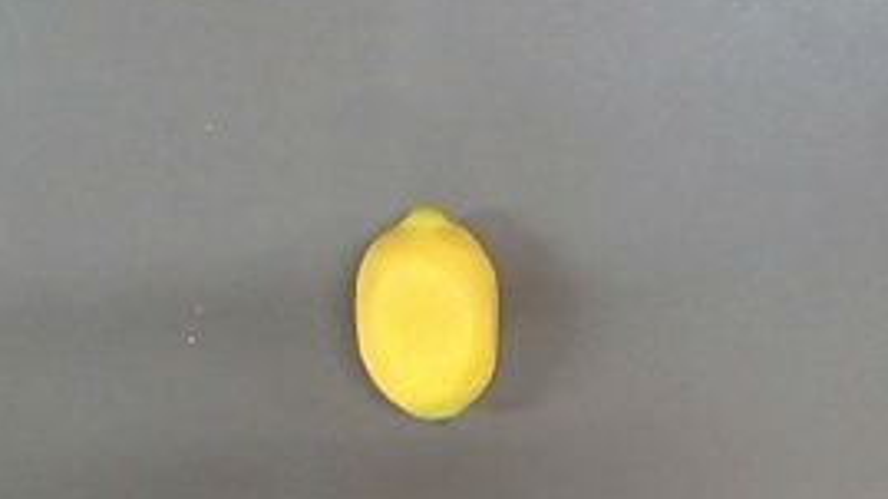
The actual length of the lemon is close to 0.09 m.
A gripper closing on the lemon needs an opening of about 0.06 m.
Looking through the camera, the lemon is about 0.53 m away.
